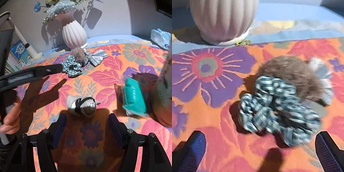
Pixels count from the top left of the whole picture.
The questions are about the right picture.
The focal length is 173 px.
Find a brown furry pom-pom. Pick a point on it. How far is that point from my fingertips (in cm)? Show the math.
Where the fingertips would meet: pixel (259, 132), depth ≈ 13.1 cm
Brown furry pom-pom: pixel (289, 77), depth ≈ 15.0 cm
Ahead = object depth − fingertip depth = 15.0 − 13.1 = 1.9 cm
Right of the fingertips ≈ 2.6 cm
Down from the fingertips ≈ -4.4 cm
Straight-line distance = √(ahead² + right² + down²) = √(1.9² + 2.6² + (-4.4)²) = 5.5 cm
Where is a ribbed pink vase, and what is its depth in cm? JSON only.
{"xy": [224, 4], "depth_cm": 17.3}
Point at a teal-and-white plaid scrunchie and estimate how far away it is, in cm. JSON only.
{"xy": [278, 116], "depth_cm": 15.1}
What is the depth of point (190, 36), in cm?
23.7
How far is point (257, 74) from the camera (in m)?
0.199
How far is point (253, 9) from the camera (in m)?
0.200
